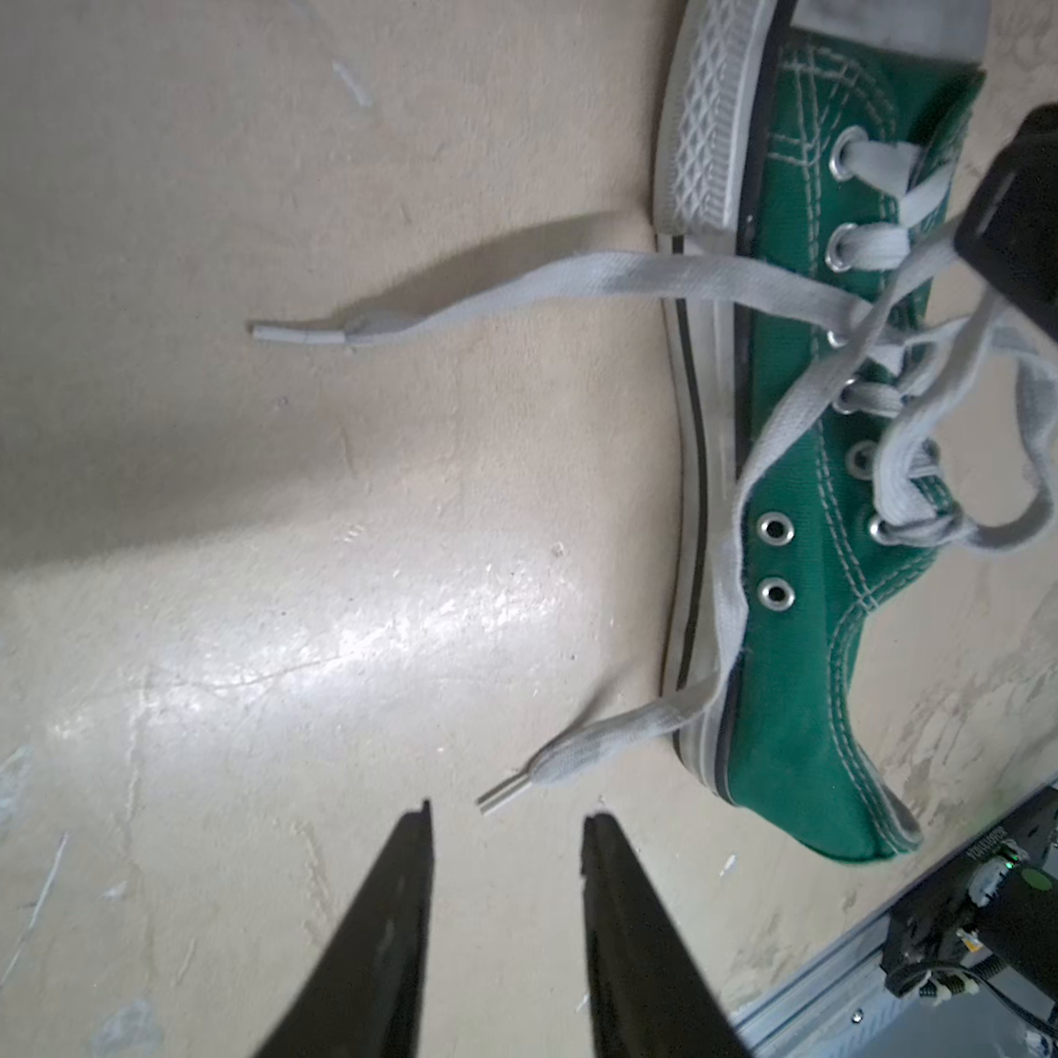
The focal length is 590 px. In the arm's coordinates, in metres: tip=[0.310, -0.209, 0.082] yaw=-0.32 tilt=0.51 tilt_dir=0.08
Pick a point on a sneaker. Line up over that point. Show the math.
Sneaker: at (820, 97)
Spot straight below the gripper: (380, 651)
Gap right in the picture ≈ 0.087 m
Gap up in the picture ≈ 0.117 m
Picture right, in the arm's axes = (cos(yaw), sin(yaw)) = (cos(-0.32), sin(-0.32)) = (0.949, -0.315)
Picture up, in the arm's axes = (-sin(yaw), cos(yaw)) = (0.315, 0.949)
Move = gap right · picture right + gap up · picture up = 0.087 · (0.949, -0.315) + 0.117 · (0.315, 0.949) = (0.119, 0.084) m
New position = tip + move = (0.310, -0.209) + (0.119, 0.084) = (0.429, -0.125) m
Distance to move = √(0.119² + 0.084²) = 0.146 m
Lined up to begin with (within 0.02 m)? 0.146 ≥ 0.02, so no
